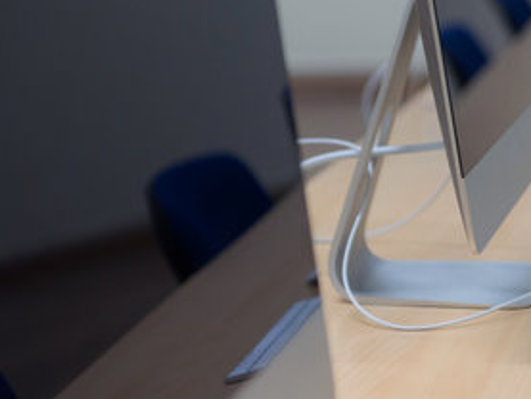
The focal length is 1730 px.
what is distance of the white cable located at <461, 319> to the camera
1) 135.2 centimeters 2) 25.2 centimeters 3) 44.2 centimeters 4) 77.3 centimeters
1) 135.2 centimeters

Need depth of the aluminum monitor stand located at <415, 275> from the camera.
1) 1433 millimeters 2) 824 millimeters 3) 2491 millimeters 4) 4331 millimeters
1) 1433 millimeters

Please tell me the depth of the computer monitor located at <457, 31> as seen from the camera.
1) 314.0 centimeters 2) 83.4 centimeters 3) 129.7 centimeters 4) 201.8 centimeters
3) 129.7 centimeters

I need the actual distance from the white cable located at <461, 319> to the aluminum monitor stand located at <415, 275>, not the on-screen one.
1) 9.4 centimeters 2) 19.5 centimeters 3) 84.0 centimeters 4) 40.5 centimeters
1) 9.4 centimeters

